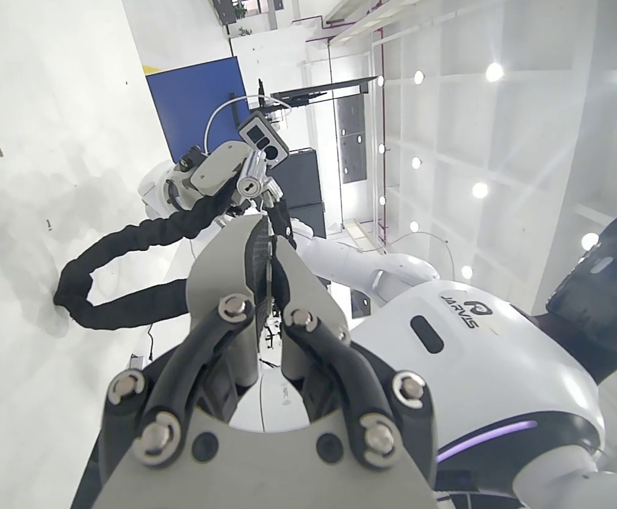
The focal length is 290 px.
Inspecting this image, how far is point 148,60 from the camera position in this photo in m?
2.251

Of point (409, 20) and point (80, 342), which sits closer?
point (80, 342)

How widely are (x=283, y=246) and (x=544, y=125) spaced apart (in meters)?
4.454

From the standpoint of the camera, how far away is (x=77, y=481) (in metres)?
0.244

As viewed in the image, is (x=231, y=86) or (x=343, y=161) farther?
(x=343, y=161)

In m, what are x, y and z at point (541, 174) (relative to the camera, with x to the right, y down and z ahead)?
(2.709, -0.935, 3.566)

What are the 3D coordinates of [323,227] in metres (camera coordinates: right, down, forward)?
(0.236, -0.420, 4.676)

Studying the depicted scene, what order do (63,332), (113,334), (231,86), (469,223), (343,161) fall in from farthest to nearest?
(343,161), (469,223), (231,86), (113,334), (63,332)

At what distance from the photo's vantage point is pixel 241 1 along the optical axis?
545.7 centimetres

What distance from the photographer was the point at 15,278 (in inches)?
8.50

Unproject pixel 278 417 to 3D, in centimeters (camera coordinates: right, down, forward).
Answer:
(-4.3, 23.4, 42.3)

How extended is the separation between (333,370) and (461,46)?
5.544m

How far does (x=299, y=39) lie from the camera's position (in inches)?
238.31

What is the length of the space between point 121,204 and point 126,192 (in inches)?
1.31

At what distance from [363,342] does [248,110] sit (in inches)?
40.65

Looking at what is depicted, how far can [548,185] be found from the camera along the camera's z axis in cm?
351.6

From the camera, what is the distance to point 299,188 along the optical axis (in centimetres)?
432.6

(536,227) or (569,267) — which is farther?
(536,227)

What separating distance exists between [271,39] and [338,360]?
7538 mm

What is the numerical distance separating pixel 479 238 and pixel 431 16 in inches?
141.03

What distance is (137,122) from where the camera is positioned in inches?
20.84

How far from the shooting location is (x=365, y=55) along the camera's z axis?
649.3 centimetres

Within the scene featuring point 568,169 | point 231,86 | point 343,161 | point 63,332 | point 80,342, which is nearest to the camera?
point 63,332
